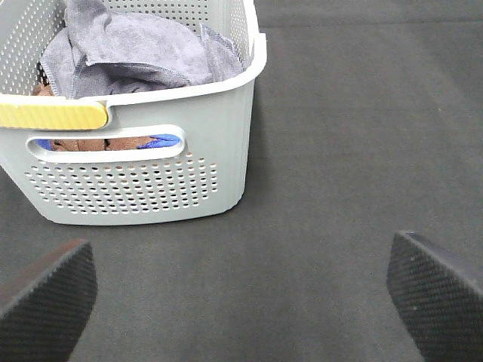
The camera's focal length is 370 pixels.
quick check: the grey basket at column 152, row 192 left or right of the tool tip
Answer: left
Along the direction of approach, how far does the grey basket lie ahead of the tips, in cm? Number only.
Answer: 22.7
